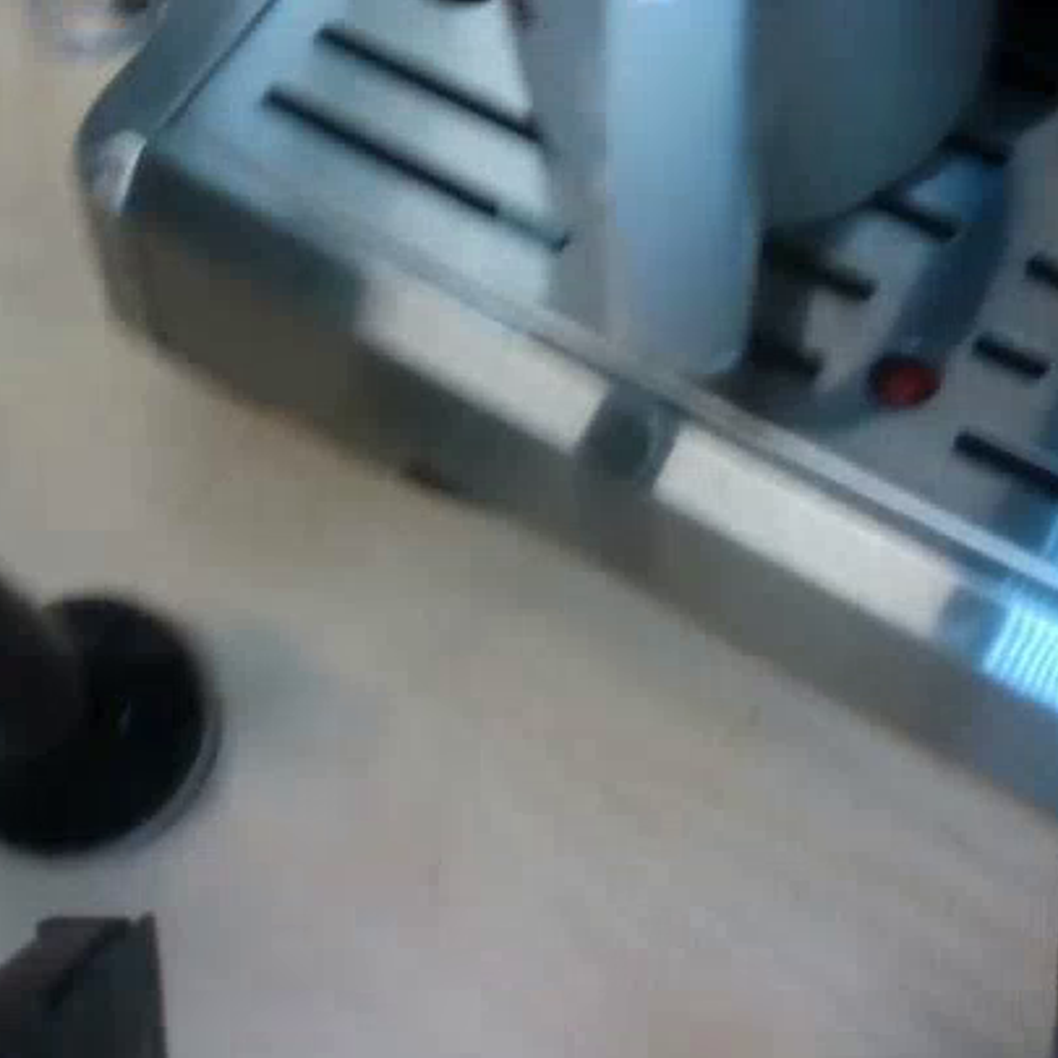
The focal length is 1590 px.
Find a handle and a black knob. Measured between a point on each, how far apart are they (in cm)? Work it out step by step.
Handle: pixel (677, 45), depth ≈ 17.6 cm
Black knob: pixel (74, 706), depth ≈ 28.4 cm
Gap in the image plane ≈ 12.7 cm
Depth gap = 28.4 - 17.6 = 10.8 cm
Distance = √(gap in the image plane² + depth gap²) = √(12.7² + 10.8²) = 16.7 cm
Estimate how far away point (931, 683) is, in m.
0.25
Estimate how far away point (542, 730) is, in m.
0.29
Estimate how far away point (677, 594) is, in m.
0.28
